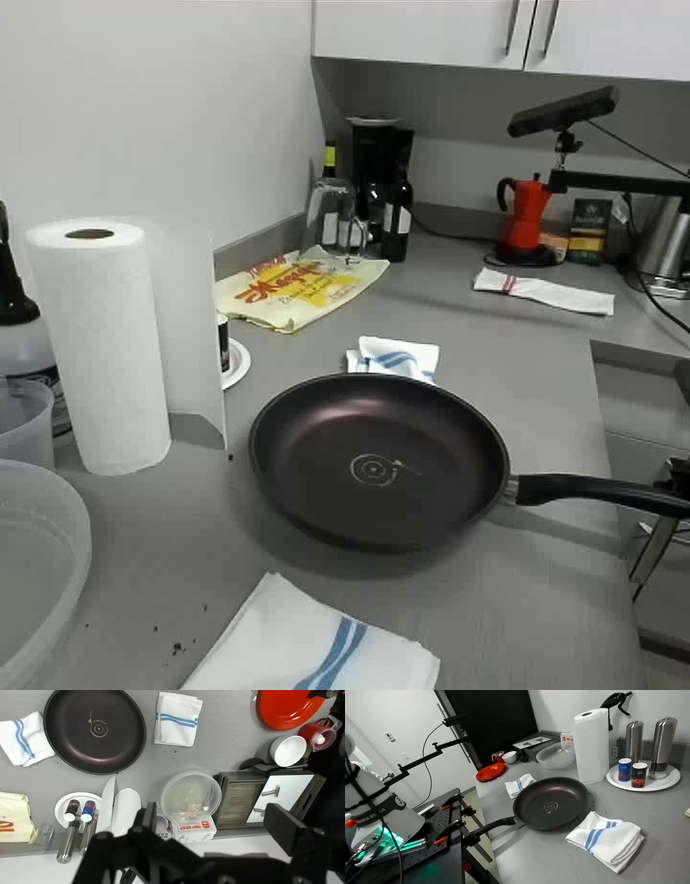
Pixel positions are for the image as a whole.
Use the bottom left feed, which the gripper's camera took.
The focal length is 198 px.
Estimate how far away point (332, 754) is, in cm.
83.7
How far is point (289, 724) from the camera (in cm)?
75.8
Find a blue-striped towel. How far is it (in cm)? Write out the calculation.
Pixel: (28, 741)
Edges: (17, 720), (32, 764)
Span in the image = √((32 − 17)² + (764 − 720)²) = 46 px
Actual span ≈ 15.0 cm
Distance from the camera = focal length × actual span / span in the image = 198 × 15.0 / 46 = 64.6 cm
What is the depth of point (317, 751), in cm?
86.7
